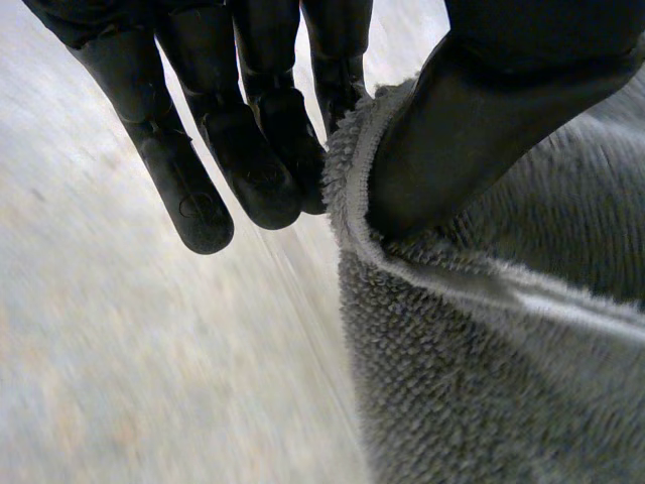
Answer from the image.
point [240, 458] vs point [185, 262] nearer	point [240, 458]
camera range to point [216, 354] (centimetres)	49.9
distance from camera to point [133, 334] (centimetres)	48.3
point [251, 274] observed depth (centimetres)	55.2
camera range to point [270, 419] (centimetres)	48.5
